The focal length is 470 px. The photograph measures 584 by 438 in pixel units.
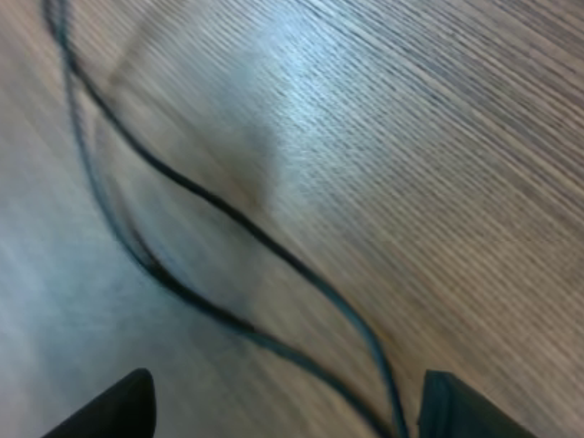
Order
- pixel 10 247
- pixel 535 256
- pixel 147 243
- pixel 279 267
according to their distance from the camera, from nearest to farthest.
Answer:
1. pixel 535 256
2. pixel 279 267
3. pixel 147 243
4. pixel 10 247

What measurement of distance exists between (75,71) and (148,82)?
0.140 ft

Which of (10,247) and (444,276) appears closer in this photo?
(444,276)

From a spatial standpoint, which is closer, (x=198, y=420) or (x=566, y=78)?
(x=566, y=78)

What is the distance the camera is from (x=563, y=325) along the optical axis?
5.15 inches

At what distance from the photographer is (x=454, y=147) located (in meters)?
0.15

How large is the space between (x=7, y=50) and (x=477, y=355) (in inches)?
9.87

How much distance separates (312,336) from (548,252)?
0.08 metres

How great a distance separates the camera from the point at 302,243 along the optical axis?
16.2 centimetres

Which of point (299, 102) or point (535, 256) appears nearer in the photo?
point (535, 256)

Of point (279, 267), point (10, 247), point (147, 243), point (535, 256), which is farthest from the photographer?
point (10, 247)

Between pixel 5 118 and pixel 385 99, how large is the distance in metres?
0.18

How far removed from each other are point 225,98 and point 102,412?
5.30 inches

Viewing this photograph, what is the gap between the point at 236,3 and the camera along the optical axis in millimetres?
187

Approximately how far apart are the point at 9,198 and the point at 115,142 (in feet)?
0.21

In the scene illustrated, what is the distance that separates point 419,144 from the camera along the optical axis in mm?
153

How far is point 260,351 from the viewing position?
0.531 ft

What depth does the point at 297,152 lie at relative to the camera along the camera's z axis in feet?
0.55

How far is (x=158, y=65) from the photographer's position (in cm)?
19.6

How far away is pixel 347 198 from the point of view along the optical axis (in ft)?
0.52

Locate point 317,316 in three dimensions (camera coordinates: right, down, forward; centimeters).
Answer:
(0.9, 3.3, 15.6)

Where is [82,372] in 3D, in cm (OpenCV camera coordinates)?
(-8.4, 6.2, 18.7)

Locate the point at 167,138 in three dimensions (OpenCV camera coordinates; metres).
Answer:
(-0.050, -0.033, 0.189)
